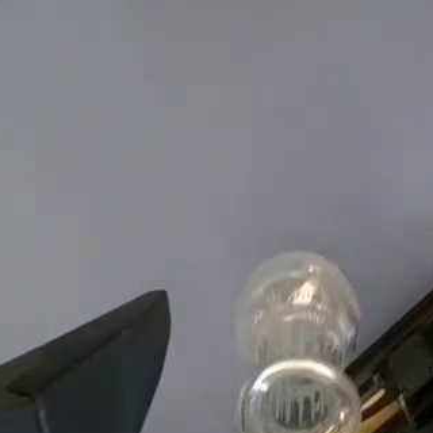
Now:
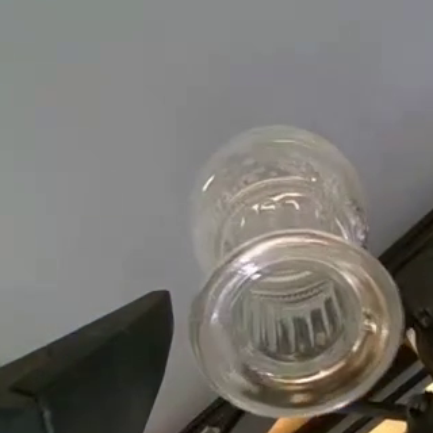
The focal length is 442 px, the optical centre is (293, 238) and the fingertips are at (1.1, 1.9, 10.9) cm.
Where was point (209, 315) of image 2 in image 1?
[249, 404]
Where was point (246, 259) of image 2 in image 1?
[271, 367]
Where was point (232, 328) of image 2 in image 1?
[262, 410]
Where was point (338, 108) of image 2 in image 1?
[343, 230]
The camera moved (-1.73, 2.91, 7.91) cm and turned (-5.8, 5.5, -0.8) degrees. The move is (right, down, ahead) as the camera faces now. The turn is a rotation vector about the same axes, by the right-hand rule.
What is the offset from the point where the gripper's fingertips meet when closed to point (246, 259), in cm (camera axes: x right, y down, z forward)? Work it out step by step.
In image 1: (271, 367)
Lens distortion: small
Corrected for the turn = (271, 367) rotated by (5.8, -5.5, 0.8) degrees = (228, 320)
Disparity in y = 320 - 259 = 61 px
Pixels from centre = 320 - 238 = 82 px
Depth = (focal length * move down - pixels from centre * move ahead) / disparity = (442 * 2.91 - 82 * 7.91) / 61 = (1286.22 - 648.62) / 61 = 637.6 / 61 = 10.5 cm
Right of the camera = (x - centre x) * depth / focal length = (246 - 293) * 10.5 / 442 = -1.1 cm
Down from the camera = (y - centre y) * depth / focal length = (259 - 238) * 10.5 / 442 = 0.5 cm
Offset = (right, down, depth) - fingertips = (-1.1, 0.5, 10.5) - (1.1, 1.9, 10.9) = (-2.2, -1.4, -0.4) cm
Would the fingertips close on that exact spot? maybe
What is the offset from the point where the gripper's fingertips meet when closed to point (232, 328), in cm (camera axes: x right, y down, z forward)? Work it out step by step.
In image 1: (262, 410)
Lens distortion: small, but there's too little parallax to triangulate reliably
Depth ≈ 10.5 cm
Right of the camera = (x - centre x) * depth / focal length = (232 - 293) * 10.5 / 442 = -1.4 cm
Down from the camera = (y - centre y) * depth / focal length = (328 - 238) * 10.5 / 442 = 2.1 cm
Offset = (right, down, depth) - fingertips = (-1.4, 2.1, 10.5) - (1.1, 1.9, 10.9) = (-2.5, 0.2, -0.4) cm
Would the fingertips close on that exact spot? maybe
